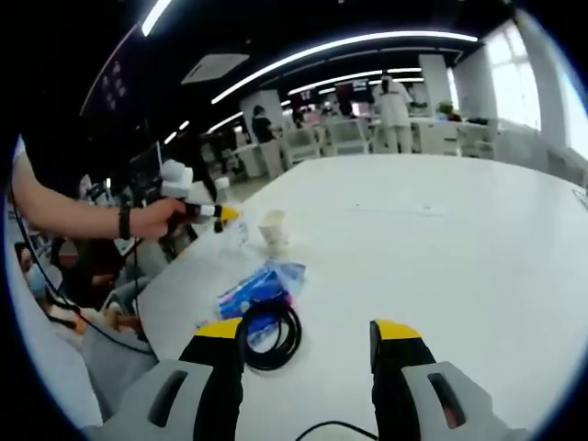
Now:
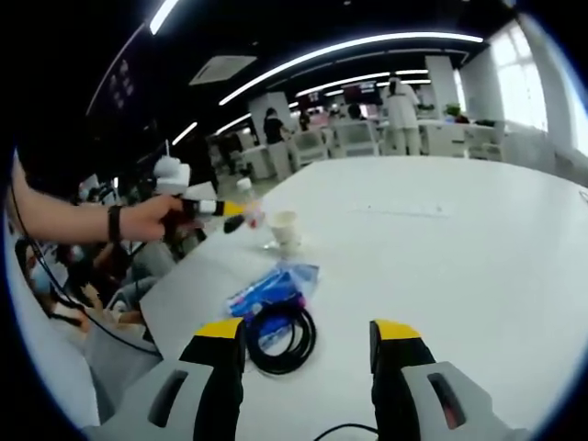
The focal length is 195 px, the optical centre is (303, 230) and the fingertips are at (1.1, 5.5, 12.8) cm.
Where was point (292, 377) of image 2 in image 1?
[279, 373]
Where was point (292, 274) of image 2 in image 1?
[279, 272]
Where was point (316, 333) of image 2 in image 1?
[301, 331]
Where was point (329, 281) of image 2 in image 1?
[317, 280]
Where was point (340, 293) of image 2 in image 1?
[326, 291]
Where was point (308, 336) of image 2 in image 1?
[293, 334]
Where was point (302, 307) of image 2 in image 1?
[288, 305]
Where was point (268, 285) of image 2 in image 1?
[256, 283]
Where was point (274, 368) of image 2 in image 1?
[261, 365]
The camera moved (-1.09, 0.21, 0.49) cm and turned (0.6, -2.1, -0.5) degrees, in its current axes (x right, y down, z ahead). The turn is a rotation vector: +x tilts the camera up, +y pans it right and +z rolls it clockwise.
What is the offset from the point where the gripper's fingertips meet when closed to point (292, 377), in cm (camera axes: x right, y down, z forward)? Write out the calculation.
In image 1: (279, 373)
Lens distortion: too large to triangulate
Depth ≈ 20.4 cm
Right of the camera ≈ -1.4 cm
Down from the camera ≈ 19.3 cm
Offset = (right, down, depth) - fingertips = (-1.4, 19.3, 20.4) - (1.1, 5.5, 12.8) = (-2.5, 13.8, 7.6) cm
If I closed now, would that point be between the fingertips? no
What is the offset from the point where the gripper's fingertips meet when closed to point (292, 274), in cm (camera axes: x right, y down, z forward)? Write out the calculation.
In image 1: (279, 272)
Lens distortion: small
Corrected for the turn = (279, 272) rotated by (-0.6, 2.1, 0.5) degrees = (286, 274)
Shift in x = 286 - 292 = -6 px, too small to triangulate
Depth ≈ 32.5 cm
Right of the camera = (x - centre x) · depth / focal length = (292 - 303) · 32.5 / 195 = -1.8 cm
Down from the camera = (y - centre y) · depth / focal length = (274 - 230) · 32.5 / 195 = 7.3 cm
Offset = (right, down, depth) - fingertips = (-1.8, 7.3, 32.5) - (1.1, 5.5, 12.8) = (-2.9, 1.8, 19.7) cm
If I closed now, would that point be between the fingertips? no
